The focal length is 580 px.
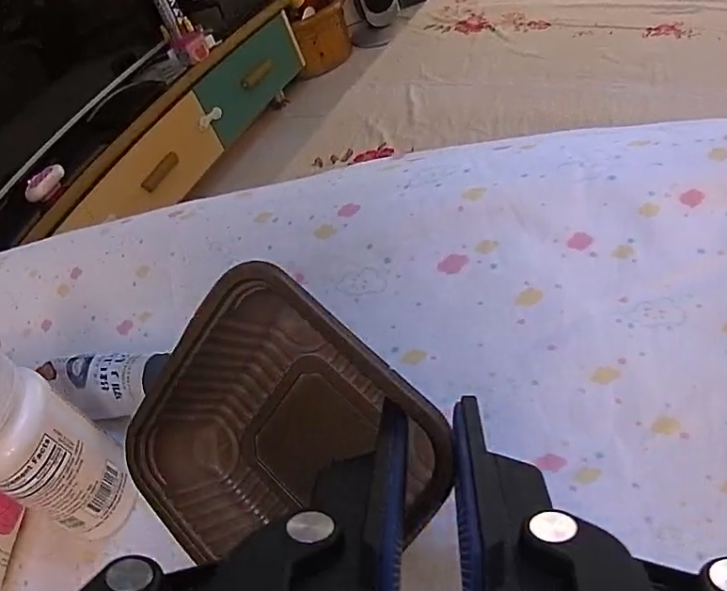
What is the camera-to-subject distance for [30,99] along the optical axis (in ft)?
4.73

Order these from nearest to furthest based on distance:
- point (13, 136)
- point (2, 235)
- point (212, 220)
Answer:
point (212, 220)
point (2, 235)
point (13, 136)

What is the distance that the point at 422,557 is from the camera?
162 millimetres

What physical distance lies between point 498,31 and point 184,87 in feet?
3.09

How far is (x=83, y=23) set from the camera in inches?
59.85

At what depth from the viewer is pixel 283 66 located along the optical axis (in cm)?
192.0

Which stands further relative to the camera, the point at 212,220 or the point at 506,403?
the point at 212,220

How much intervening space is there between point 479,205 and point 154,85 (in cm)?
161.7

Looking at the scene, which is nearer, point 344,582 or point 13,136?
point 344,582

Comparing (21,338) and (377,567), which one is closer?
(377,567)

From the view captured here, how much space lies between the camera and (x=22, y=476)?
175mm

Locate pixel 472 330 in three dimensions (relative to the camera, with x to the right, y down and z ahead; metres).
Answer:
(0.038, 0.013, 0.202)

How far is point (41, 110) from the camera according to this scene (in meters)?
1.48

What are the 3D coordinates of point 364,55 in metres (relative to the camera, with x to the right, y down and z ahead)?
(-0.011, -0.934, 2.123)

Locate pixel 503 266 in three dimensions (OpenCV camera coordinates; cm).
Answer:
(5.2, -1.1, 21.0)

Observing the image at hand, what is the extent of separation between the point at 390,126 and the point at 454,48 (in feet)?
1.31

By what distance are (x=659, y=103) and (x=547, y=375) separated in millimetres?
1163

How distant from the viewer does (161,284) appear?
272 mm

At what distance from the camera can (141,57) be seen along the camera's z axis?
1.72 meters

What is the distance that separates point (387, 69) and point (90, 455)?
5.104 ft

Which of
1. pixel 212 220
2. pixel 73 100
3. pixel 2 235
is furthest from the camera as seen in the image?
pixel 73 100

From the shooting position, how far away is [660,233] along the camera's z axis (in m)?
0.19

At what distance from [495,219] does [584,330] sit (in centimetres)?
6.0
